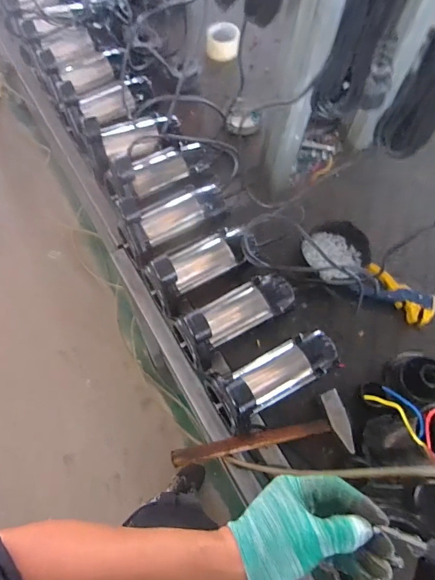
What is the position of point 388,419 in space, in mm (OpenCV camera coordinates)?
(297, 235, 649)

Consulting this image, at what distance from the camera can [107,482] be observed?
1.24 m

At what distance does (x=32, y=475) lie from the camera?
3.990ft

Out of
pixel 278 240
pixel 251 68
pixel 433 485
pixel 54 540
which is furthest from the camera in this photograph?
pixel 251 68

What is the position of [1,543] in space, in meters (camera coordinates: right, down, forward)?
(-0.200, 0.236, 0.280)

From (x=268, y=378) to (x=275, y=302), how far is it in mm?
146

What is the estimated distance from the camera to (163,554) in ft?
0.95

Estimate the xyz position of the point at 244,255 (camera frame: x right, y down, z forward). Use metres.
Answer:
(0.048, -0.061, 0.737)

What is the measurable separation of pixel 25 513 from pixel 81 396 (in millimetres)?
475

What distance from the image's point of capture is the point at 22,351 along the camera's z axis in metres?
1.49

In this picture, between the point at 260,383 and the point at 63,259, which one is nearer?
the point at 260,383

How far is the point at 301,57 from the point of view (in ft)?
2.14

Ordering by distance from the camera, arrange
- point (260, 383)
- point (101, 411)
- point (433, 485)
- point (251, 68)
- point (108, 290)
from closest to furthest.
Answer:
point (433, 485)
point (260, 383)
point (251, 68)
point (101, 411)
point (108, 290)

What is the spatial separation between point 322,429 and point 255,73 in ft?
3.25

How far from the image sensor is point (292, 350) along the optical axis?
0.65 metres

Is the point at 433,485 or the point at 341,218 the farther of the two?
the point at 341,218

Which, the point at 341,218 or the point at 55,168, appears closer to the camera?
the point at 341,218

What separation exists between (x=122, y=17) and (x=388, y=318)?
1.10m

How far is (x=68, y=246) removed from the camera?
1695 millimetres

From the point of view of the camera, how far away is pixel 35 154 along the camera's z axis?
1882 millimetres

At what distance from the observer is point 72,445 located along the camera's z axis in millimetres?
1304

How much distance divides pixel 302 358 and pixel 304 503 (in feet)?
1.12

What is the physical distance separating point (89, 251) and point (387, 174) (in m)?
1.26
